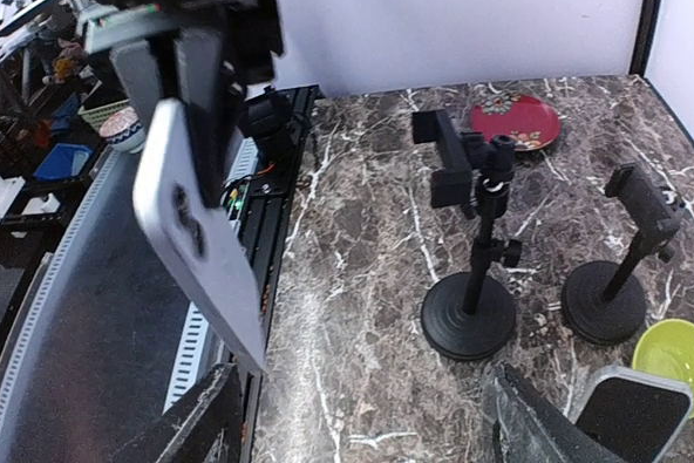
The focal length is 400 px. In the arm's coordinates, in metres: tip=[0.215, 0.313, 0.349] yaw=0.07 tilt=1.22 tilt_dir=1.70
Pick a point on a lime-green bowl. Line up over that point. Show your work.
Lime-green bowl: pixel (677, 351)
Spot straight below the gripper: below the picture
Gap right in the picture: about 0.312 m
Gap up in the picture: about 0.065 m
Picture right, in the arm's axes = (cos(yaw), sin(yaw)) = (cos(0.07), sin(0.07)) = (0.998, 0.070)
Picture up, in the arm's axes = (-sin(yaw), cos(yaw)) = (-0.070, 0.998)
Move = gap right * picture right + gap up * picture up = 0.312 * (0.998, 0.070) + 0.065 * (-0.070, 0.998) = (0.307, 0.087) m
Target = tip + move = (0.215, 0.313) + (0.307, 0.087) = (0.522, 0.400) m
Distance to move = sqrt(0.307^2 + 0.087^2) = 0.319 m
Lined up before moving (within 0.02 m)? 0.319 >= 0.02, so no
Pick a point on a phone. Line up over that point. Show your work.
Phone: pixel (634, 415)
Spot straight below the gripper: below the picture
Gap right in the picture: about 0.145 m
Gap up in the picture: about -0.006 m (measured in the arm's xy plane; from this camera angle, the point appears above the landing spot)
Picture right, in the arm's axes = (cos(yaw), sin(yaw)) = (cos(0.07), sin(0.07)) = (0.998, 0.070)
Picture up, in the arm's axes = (-sin(yaw), cos(yaw)) = (-0.070, 0.998)
Move = gap right * picture right + gap up * picture up = 0.145 * (0.998, 0.070) + (-0.006) * (-0.070, 0.998) = (0.145, 0.004) m
Target = tip + move = (0.215, 0.313) + (0.145, 0.004) = (0.360, 0.317) m
Distance to move = sqrt(0.145^2 + 0.004^2) = 0.145 m
Lined up before moving (within 0.02 m)? 0.145 >= 0.02, so no
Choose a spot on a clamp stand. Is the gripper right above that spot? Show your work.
Clamp stand: pixel (603, 304)
Spot straight below the gripper: below the picture
Gap right in the picture: about 0.237 m
Gap up in the picture: about 0.147 m
Picture right, in the arm's axes = (cos(yaw), sin(yaw)) = (cos(0.07), sin(0.07)) = (0.998, 0.070)
Picture up, in the arm's axes = (-sin(yaw), cos(yaw)) = (-0.070, 0.998)
Move = gap right * picture right + gap up * picture up = 0.237 * (0.998, 0.070) + 0.147 * (-0.070, 0.998) = (0.226, 0.163) m
Target = tip + move = (0.215, 0.313) + (0.226, 0.163) = (0.441, 0.476) m
Distance to move = sqrt(0.226^2 + 0.163^2) = 0.279 m
Lined up (within 0.02 m)? 0.279 >= 0.02, so no
